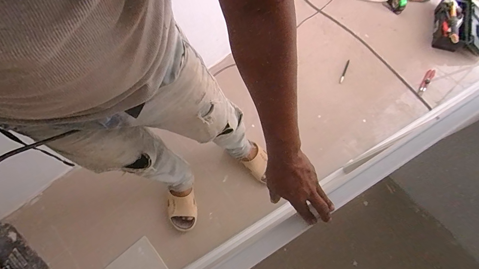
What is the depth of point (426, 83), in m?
1.28
